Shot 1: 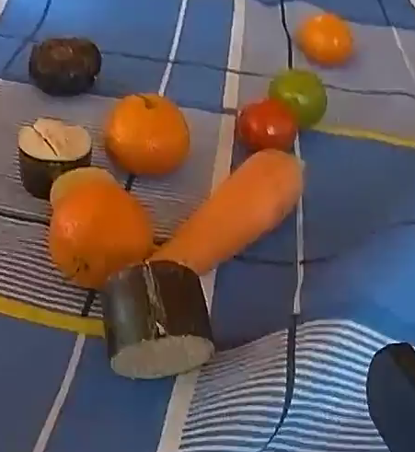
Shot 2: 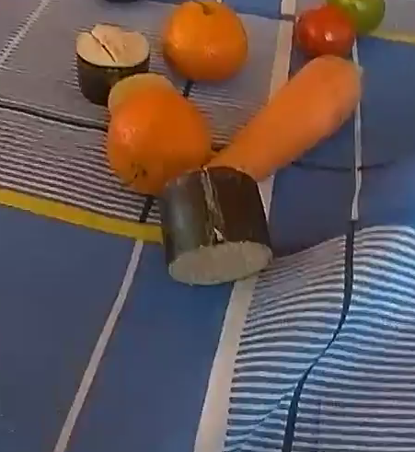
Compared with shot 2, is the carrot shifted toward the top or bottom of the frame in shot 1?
bottom
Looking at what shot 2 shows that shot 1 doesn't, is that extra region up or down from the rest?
down
